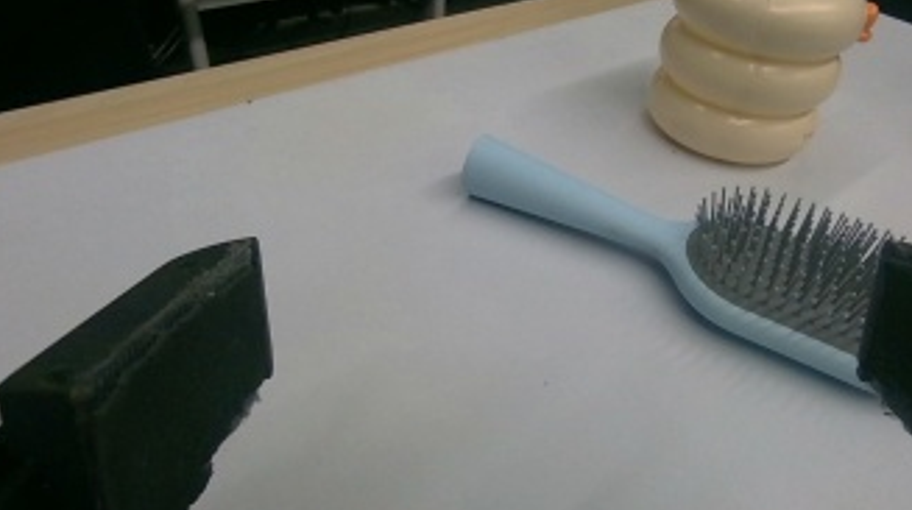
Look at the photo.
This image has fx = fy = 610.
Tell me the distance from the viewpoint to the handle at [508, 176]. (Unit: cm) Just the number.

29.0

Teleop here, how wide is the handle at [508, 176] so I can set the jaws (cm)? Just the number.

2.3

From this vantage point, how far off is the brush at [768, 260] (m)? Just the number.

0.248

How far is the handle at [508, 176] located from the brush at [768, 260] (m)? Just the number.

0.120

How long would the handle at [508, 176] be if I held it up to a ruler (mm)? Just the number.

101

